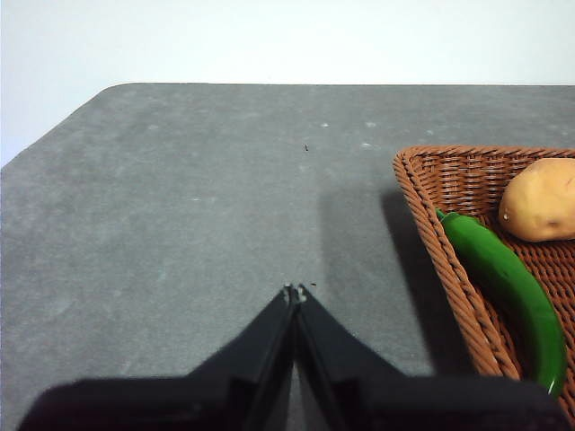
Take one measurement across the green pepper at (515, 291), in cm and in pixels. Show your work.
Physical size: about 3.0 cm
Edge pixels: (494, 304), (535, 280)
Apparent size = sqrt((535 - 494)^2 + (304 - 280)^2) = 48 px
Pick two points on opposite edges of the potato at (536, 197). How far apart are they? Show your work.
Physical size: about 6.3 cm
Edge pixels: (536, 161), (536, 241)
Apparent size = 241 - 161 = 80 px
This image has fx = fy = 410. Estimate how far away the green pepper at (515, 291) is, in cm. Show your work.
Distance = focal length * physical size / apparent size = 410 * 3.0 / 48 = 25.6 cm
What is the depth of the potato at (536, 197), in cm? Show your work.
Distance = focal length * physical size / apparent size = 410 * 6.3 / 80 = 32.3 cm
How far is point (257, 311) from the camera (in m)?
0.285
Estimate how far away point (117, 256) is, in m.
0.332
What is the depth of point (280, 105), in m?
0.641
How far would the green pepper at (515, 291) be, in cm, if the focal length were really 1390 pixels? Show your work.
Distance = focal length * physical size / apparent size = 1390 * 3.0 / 48 = 86.9 cm
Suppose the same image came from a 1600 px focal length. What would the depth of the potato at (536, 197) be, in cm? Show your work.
Distance = focal length * physical size / apparent size = 1600 * 6.3 / 80 = 126.0 cm
